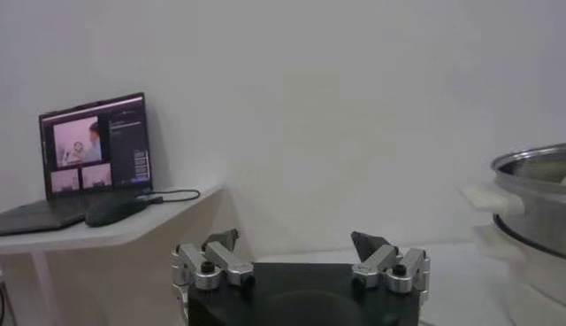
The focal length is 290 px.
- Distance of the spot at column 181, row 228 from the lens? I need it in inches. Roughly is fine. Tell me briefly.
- About 31 in from the camera.
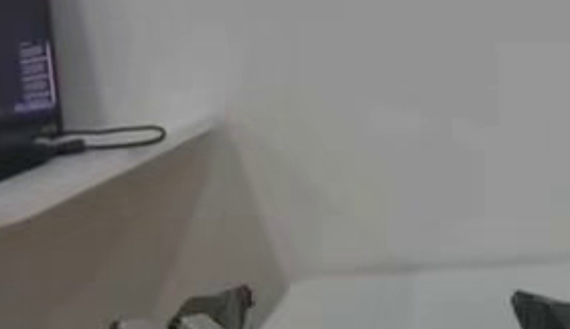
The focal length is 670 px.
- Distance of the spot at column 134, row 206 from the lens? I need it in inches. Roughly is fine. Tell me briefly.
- About 33 in from the camera.
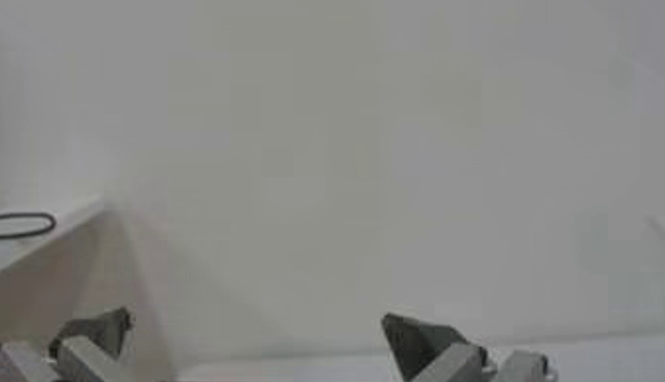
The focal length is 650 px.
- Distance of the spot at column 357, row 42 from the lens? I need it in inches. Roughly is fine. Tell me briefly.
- About 26 in from the camera.
